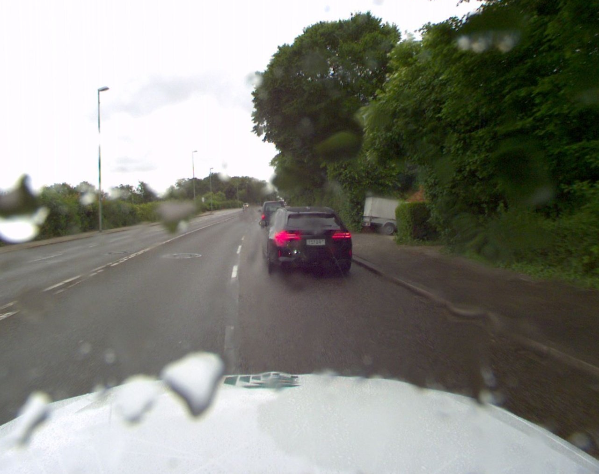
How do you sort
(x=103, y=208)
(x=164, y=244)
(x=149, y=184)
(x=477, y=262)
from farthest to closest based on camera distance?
(x=149, y=184) → (x=103, y=208) → (x=164, y=244) → (x=477, y=262)

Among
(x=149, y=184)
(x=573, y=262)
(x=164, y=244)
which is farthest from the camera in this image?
(x=149, y=184)

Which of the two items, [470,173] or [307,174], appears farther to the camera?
[307,174]

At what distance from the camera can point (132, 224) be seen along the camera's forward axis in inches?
1665

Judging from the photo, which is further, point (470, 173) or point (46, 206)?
point (46, 206)

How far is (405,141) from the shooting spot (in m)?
12.0

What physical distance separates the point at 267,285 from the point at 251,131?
2553cm

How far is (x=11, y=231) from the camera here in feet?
70.8

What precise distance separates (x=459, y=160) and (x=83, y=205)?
29047 millimetres

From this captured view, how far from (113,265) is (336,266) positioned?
605 centimetres

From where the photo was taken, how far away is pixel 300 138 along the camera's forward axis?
2871 centimetres

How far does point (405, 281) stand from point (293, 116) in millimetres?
22750

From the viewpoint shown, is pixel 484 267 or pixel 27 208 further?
pixel 27 208

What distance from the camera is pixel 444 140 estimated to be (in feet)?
35.5

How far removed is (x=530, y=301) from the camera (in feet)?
21.8

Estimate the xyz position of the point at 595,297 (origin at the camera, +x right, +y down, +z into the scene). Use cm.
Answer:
(391, 78, 659)

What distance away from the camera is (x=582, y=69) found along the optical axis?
22.4 feet

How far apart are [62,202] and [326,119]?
17.2 metres

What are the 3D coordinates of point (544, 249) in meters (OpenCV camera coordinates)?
(4.24, 0.18, 8.47)

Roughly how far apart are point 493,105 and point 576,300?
391cm

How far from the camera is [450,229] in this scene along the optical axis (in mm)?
12322

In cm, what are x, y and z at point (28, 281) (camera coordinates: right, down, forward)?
(-590, 95, 939)

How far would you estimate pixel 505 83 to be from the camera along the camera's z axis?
345 inches
